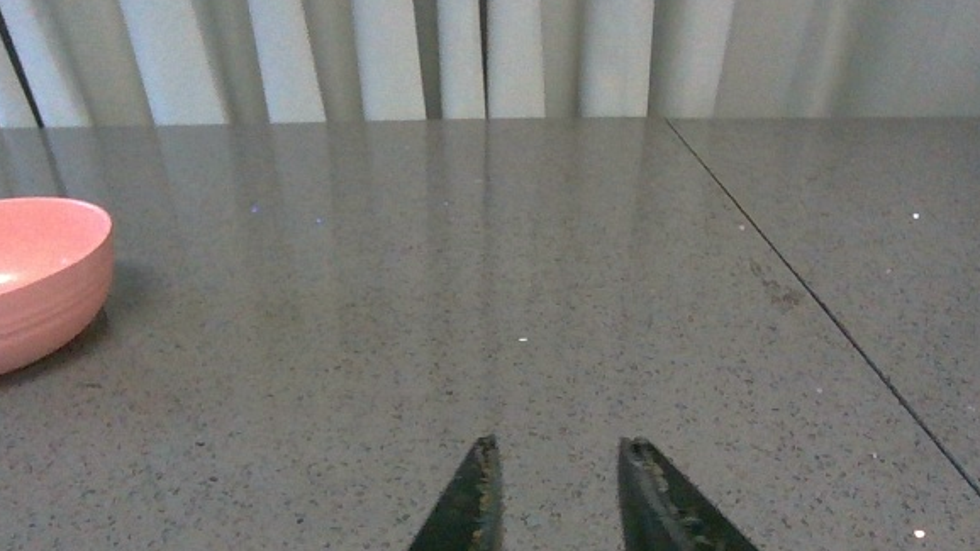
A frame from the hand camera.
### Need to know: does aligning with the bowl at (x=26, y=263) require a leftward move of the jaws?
Yes.

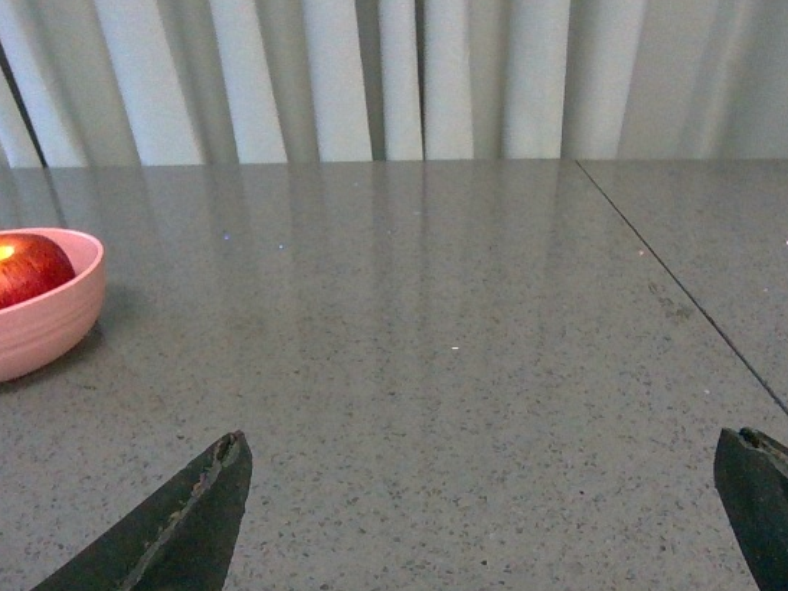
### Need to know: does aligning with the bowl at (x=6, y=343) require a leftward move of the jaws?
Yes.

